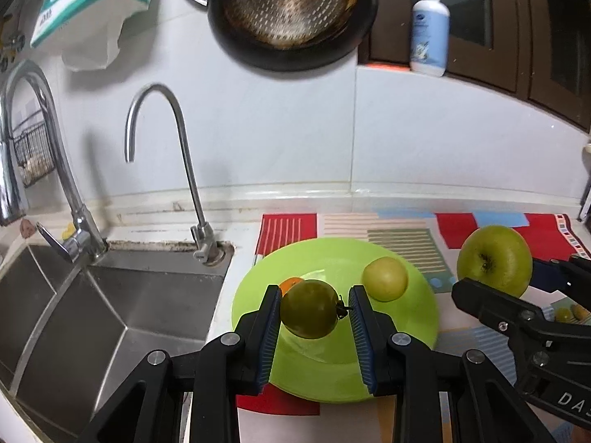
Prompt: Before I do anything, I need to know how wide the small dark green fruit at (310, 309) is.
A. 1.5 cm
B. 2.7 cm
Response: B.

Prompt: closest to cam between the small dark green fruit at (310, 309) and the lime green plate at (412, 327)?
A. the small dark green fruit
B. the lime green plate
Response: A.

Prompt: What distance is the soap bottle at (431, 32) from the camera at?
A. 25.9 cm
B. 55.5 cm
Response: A.

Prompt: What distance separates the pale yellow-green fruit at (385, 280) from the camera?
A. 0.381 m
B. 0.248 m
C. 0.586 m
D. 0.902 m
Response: B.

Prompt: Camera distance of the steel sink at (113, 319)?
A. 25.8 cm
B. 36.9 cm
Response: A.

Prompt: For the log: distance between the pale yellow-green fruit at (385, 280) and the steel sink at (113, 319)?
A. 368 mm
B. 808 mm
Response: A.

